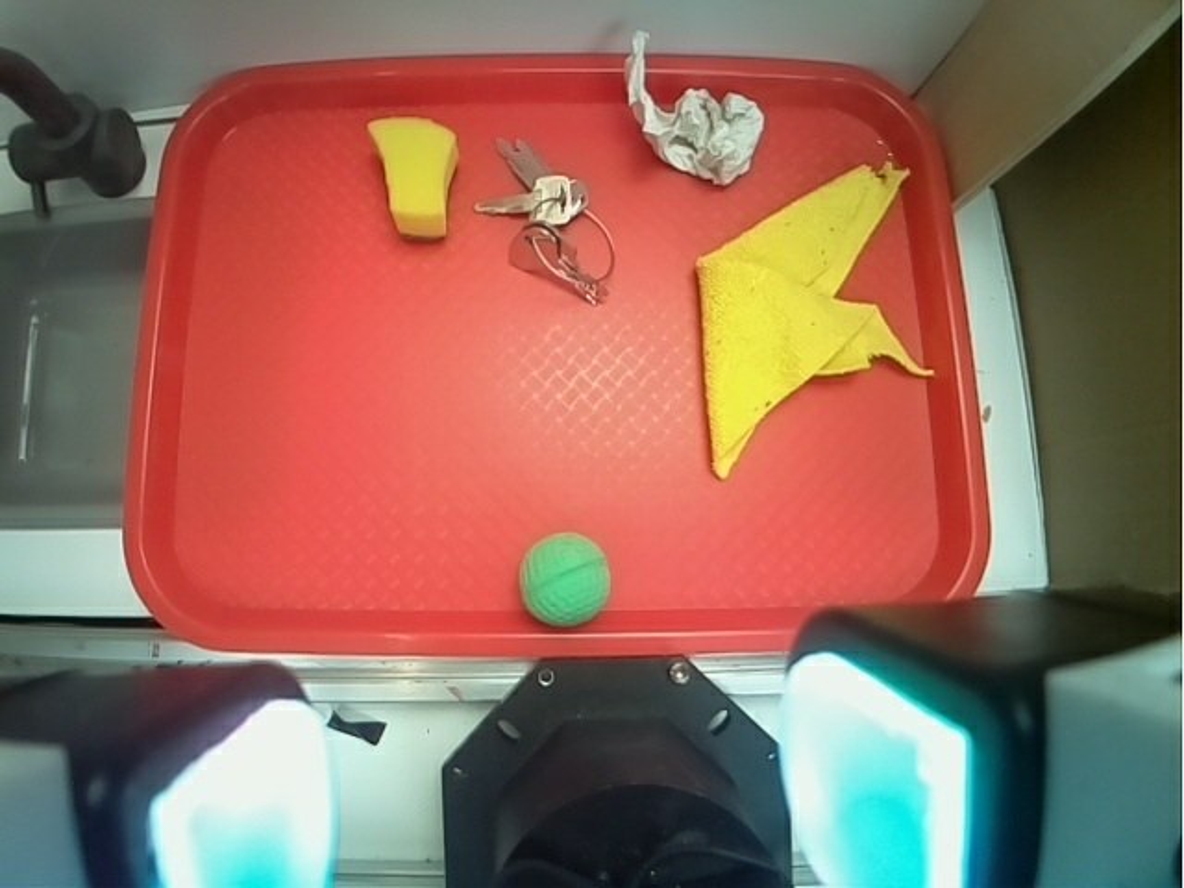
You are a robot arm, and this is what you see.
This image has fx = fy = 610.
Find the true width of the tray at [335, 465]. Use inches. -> 16.4 inches
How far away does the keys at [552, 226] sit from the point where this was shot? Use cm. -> 31.4 centimeters
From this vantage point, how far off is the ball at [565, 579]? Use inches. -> 10.6 inches
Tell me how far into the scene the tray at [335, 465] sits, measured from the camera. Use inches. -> 11.9 inches
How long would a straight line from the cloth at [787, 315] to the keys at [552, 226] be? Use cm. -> 12.7 centimeters
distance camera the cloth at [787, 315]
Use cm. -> 30.0 centimeters
